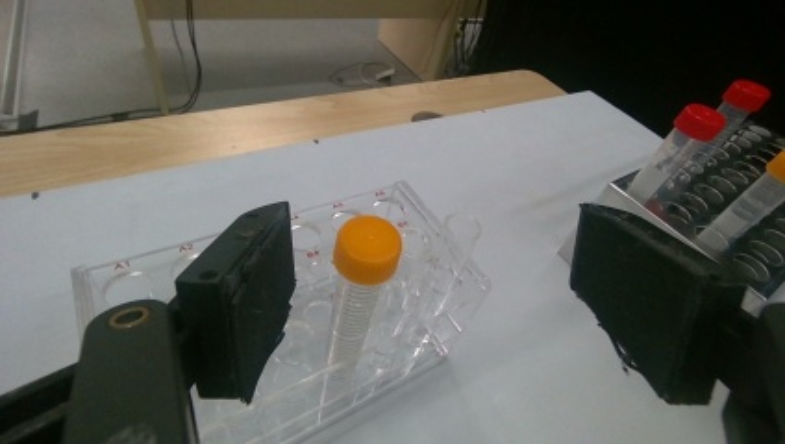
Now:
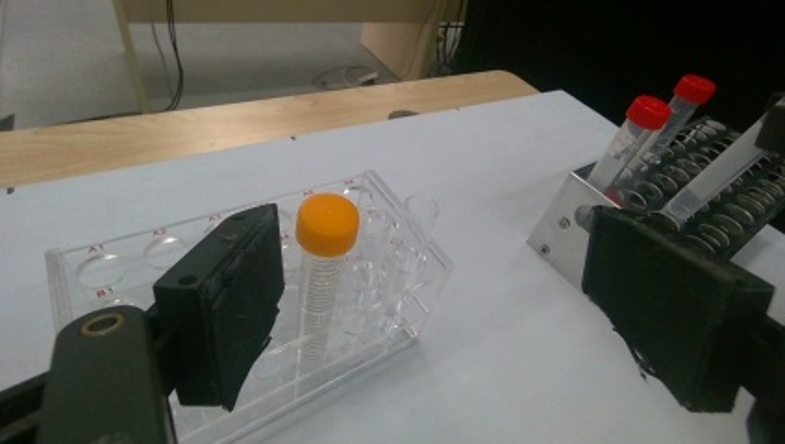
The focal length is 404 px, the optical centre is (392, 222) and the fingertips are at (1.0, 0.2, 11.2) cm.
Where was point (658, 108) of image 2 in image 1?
[710, 117]
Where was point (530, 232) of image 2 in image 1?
[561, 242]
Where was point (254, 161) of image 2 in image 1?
[277, 166]
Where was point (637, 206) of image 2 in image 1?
[677, 218]
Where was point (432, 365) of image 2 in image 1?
[462, 385]
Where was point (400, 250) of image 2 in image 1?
[435, 268]
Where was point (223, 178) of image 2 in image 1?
[246, 184]
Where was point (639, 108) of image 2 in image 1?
[689, 117]
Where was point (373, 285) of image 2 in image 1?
[406, 305]
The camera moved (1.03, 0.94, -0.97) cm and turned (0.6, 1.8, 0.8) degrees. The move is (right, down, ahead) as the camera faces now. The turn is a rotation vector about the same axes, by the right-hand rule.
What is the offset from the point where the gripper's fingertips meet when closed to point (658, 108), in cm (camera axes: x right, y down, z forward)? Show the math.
Match in image 1: (710, 117)
Lens distortion: small
Without the rotation = (710, 117) rotated by (-0.6, -1.8, -0.8) degrees = (688, 120)
Disparity in x = 688 - 658 = 30 px
Pixels from centre = 688 - 392 = 296 px
Depth = (focal length * move right - pixels from centre * move ahead) / disparity = (404 * 1.03 - 296 * (-0.97)) / 30 = (416.12 - (-287.12)) / 30 = 703.24 / 30 = 23.4 cm
Right of the camera ~ 15.6 cm
Down from the camera ~ -6.7 cm
Offset = (right, down, depth) - fingertips = (15.6, -6.7, 23.4) - (1.0, 0.2, 11.2) = (14.6, -6.9, 12.2) cm
Would closing now pinch that exact spot? no
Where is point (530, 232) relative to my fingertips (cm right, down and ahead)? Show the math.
Match in image 1: (561, 242)
Lens distortion: small
Without the rotation = (561, 242) rotated by (-0.6, -1.8, -0.8) degrees = (547, 244)
Disparity in x = 547 - 530 = 17 px
Pixels from centre = 547 - 392 = 155 px
Depth = (focal length * move right - pixels from centre * move ahead) / disparity = (404 * 1.03 - 155 * (-0.97)) / 17 = (416.12 - (-150.35)) / 17 = 566.47 / 17 = 33.3 cm
Right of the camera = (x - centre x) * depth / focal length = (530 - 392) * 33.3 / 404 = 11.4 cm
Down from the camera = (y - centre y) * depth / focal length = (232 - 222) * 33.3 / 404 = 0.8 cm
Offset = (right, down, depth) - fingertips = (11.4, 0.8, 33.3) - (1.0, 0.2, 11.2) = (10.4, 0.6, 22.1) cm
Would closing now pinch that exact spot? no
